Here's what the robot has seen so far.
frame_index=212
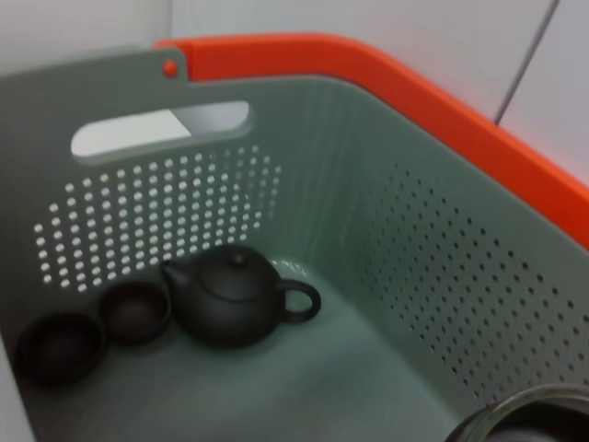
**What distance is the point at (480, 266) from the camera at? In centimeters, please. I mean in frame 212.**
33.0

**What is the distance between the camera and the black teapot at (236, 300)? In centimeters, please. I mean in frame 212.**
36.5

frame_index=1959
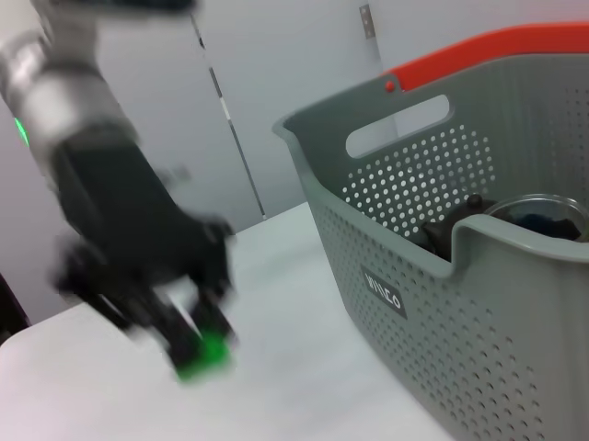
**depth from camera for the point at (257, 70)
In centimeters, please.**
82.5

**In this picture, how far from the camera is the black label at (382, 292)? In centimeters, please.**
36.4

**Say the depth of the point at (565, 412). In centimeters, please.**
23.7

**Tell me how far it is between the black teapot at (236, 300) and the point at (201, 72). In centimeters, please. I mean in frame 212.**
14.5

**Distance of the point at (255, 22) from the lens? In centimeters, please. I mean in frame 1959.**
79.6

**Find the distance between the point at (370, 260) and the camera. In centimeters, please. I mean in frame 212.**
40.5

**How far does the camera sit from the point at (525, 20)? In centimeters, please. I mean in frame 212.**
27.9

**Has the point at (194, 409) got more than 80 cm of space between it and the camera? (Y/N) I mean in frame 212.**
N

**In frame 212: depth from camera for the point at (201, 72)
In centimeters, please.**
32.2

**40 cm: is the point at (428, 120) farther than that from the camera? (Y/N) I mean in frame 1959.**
Y

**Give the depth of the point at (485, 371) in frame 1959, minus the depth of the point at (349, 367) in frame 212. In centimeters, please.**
-11.6

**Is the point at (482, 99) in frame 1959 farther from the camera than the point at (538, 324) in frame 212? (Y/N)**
Y

